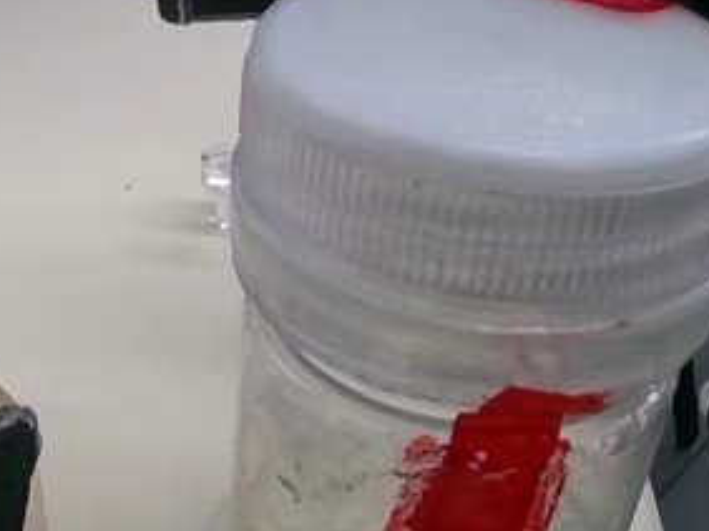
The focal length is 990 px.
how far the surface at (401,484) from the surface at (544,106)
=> around 3.2 centimetres
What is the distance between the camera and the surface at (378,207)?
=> around 6.5 centimetres
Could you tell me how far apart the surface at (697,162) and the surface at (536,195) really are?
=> around 1.2 centimetres
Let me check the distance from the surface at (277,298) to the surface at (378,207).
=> around 1.3 centimetres
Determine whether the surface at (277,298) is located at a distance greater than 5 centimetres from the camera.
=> yes
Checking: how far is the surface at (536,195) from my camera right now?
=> around 6.4 centimetres
